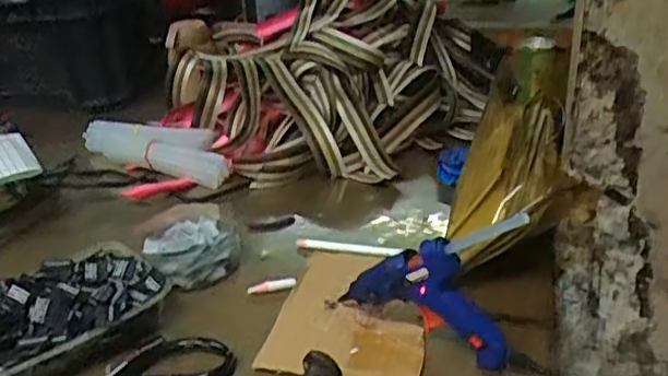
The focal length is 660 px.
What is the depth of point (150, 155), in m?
0.84
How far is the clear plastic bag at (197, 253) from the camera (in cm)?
64.7
